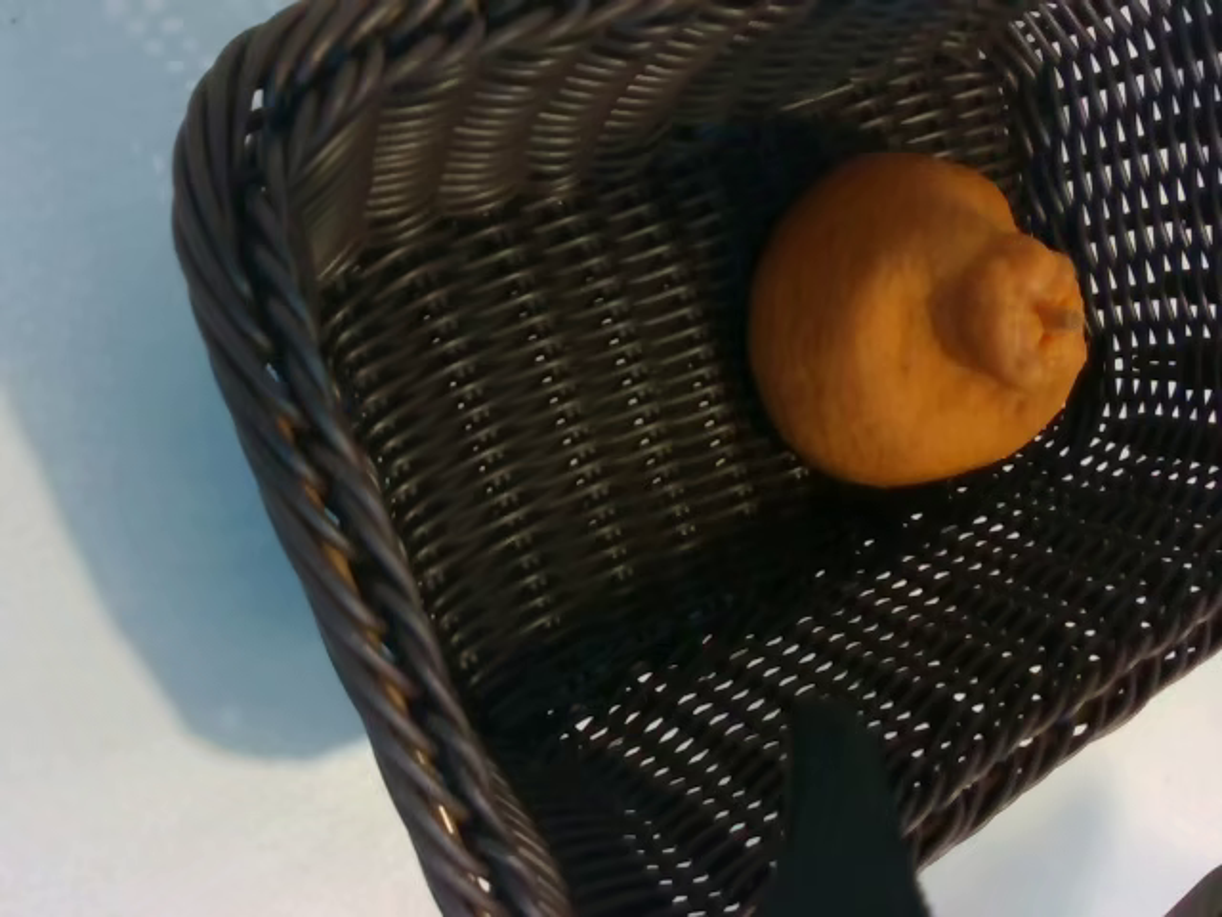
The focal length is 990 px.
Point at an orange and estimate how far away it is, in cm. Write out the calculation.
Position in the image: (915, 318)
Opposite edges: (789, 214), (1025, 445)
Apparent span = √((1025 - 789)² + (445 - 214)²) = 330 px
Physical span ≈ 6.4 cm
Depth = focal length · physical span / apparent span = 990 · 6.4 / 330 = 19.2 cm
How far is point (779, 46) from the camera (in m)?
0.17
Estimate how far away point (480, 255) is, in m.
0.17
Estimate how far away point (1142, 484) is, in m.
0.21
